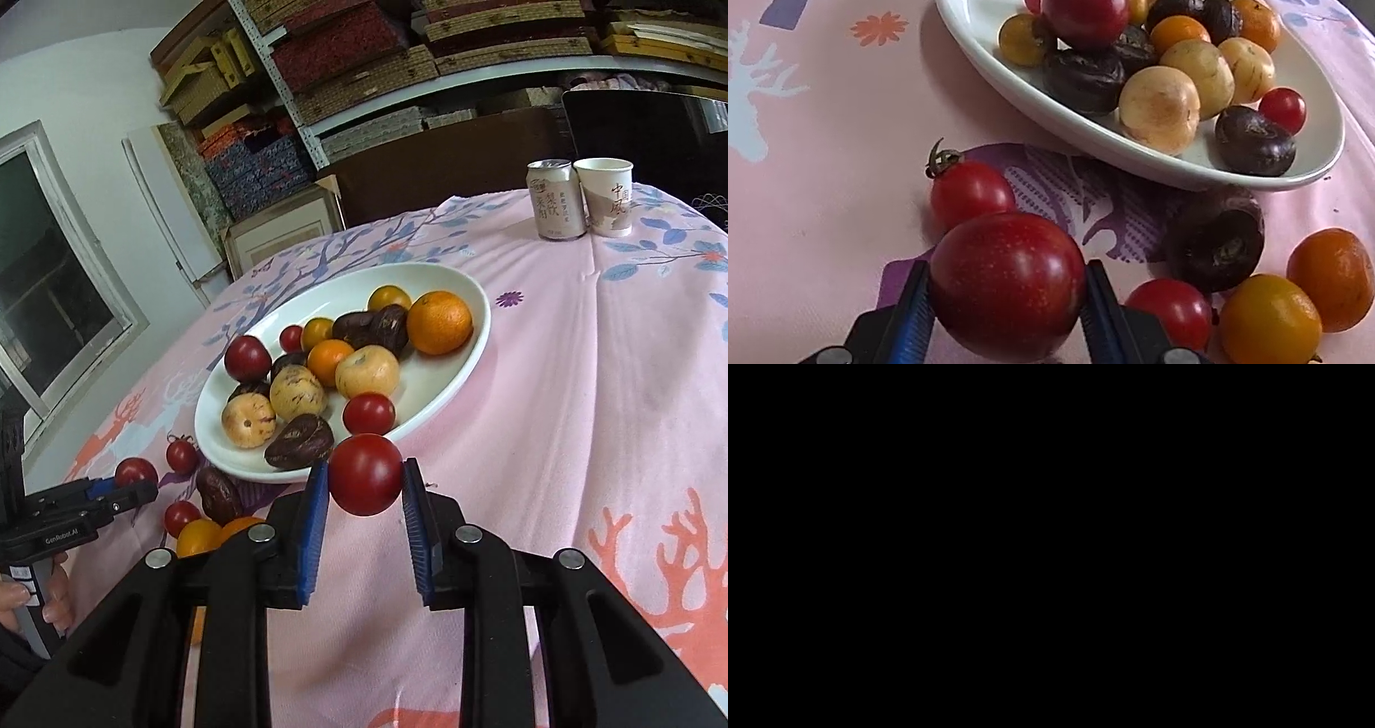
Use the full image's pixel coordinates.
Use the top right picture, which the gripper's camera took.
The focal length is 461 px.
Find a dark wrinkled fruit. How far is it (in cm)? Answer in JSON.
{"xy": [1216, 241], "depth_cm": 15.3}
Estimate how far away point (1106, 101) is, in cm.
19.9
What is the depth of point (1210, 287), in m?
0.16
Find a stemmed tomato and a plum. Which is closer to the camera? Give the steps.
Stemmed tomato: at (970, 188), depth ≈ 15.1 cm
Plum: at (1007, 285), depth ≈ 9.6 cm
Compare the depths: 9.6 < 15.1
Answer: plum
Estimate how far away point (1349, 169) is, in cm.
24.5
